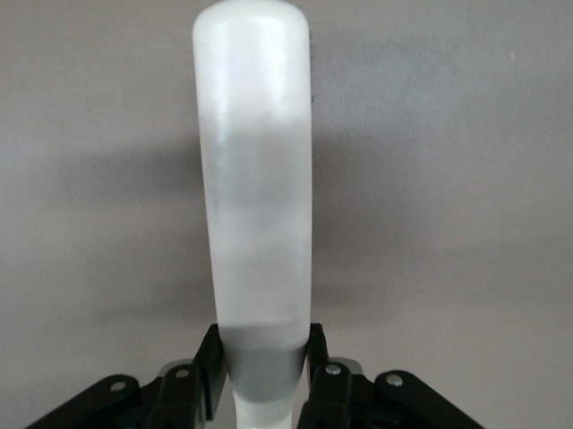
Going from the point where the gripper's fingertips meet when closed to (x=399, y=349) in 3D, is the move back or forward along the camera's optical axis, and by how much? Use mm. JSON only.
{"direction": "forward", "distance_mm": 45}

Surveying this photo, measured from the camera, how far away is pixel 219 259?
0.122 metres

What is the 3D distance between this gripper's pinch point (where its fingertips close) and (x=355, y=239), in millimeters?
73

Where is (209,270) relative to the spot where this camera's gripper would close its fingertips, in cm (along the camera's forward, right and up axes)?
(4.0, -3.6, 2.8)

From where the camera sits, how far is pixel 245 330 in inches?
4.90

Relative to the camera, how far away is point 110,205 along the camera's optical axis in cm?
19.7

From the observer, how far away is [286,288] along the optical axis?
0.122m

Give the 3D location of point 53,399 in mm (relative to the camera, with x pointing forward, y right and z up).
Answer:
(237, -162, -127)

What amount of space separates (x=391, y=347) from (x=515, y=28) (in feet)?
0.588

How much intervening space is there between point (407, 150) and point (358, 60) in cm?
5.1

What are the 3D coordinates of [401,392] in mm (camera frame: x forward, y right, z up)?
(102, 33, -52)

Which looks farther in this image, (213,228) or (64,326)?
(64,326)

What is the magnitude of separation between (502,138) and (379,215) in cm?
7.2

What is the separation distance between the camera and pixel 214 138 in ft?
0.356

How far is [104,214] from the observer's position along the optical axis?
199mm

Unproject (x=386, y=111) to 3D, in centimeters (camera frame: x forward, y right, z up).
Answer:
(17.4, 4.9, 5.3)

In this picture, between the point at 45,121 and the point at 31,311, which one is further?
the point at 31,311

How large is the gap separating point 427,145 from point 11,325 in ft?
0.909

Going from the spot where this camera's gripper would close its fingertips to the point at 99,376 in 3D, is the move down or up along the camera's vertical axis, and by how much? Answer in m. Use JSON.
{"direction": "down", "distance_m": 0.048}

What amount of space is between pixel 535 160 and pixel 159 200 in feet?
0.657

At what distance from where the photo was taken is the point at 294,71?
104 millimetres

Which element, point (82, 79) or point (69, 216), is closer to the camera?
point (82, 79)

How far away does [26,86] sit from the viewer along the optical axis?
180mm

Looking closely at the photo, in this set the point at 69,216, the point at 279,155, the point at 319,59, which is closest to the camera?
the point at 279,155

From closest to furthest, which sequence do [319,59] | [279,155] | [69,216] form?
[279,155]
[319,59]
[69,216]

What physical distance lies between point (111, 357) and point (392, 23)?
0.255m

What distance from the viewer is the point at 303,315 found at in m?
0.129
